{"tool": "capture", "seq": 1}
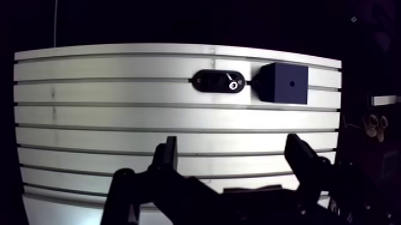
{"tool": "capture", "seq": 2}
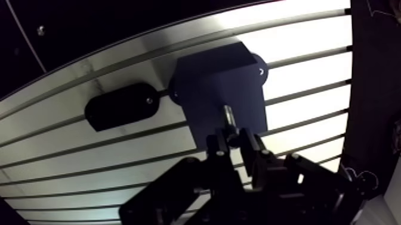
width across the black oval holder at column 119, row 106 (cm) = 4
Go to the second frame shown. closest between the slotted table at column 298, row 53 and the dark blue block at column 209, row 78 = dark blue block
